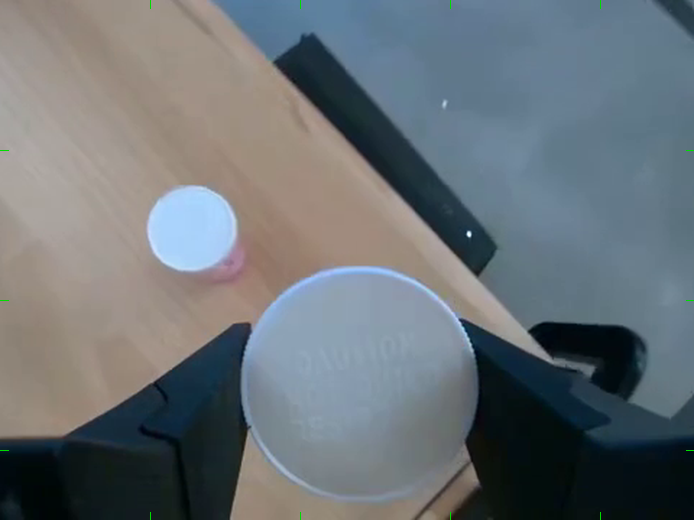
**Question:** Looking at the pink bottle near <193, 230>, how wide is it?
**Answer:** 0.028 m.

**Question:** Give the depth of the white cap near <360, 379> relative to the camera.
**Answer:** 0.089 m.

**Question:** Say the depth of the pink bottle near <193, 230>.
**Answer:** 0.140 m.

